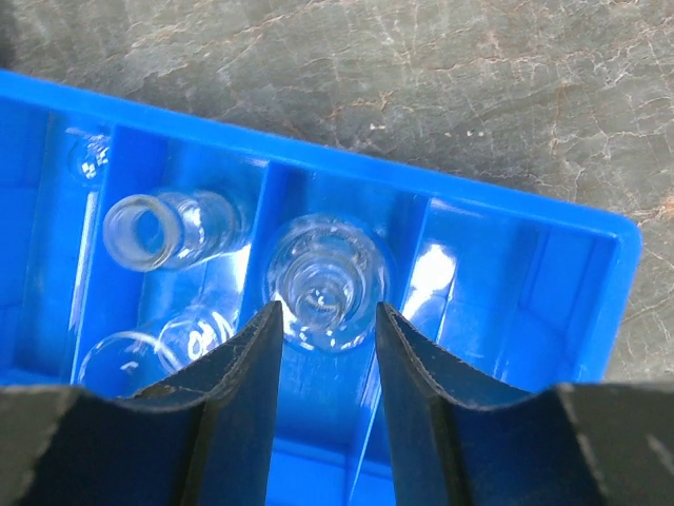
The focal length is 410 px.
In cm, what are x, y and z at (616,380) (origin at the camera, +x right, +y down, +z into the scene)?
(18.6, 8.3, 26.8)

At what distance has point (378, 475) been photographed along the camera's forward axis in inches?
10.54

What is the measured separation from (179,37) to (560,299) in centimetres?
27.5

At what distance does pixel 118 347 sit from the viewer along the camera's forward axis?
0.23m

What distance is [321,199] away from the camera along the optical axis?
26.1 centimetres

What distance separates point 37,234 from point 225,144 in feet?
0.59

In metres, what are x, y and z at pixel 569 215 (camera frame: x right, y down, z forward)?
(0.102, -0.017, 0.178)

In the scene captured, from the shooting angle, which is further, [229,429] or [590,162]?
[590,162]

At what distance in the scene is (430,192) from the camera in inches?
7.05

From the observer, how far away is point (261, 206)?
0.20 metres

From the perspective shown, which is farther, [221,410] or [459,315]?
[459,315]

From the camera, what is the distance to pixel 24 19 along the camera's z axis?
0.27 meters

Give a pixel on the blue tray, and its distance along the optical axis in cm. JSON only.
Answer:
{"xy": [527, 264], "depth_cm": 25.6}

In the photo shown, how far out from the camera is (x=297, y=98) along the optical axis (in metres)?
0.26

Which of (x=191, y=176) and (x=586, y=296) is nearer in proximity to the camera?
(x=586, y=296)

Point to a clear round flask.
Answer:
(321,284)

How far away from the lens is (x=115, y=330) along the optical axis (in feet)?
0.84

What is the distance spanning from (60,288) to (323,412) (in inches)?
7.83

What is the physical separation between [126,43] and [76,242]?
5.31 inches
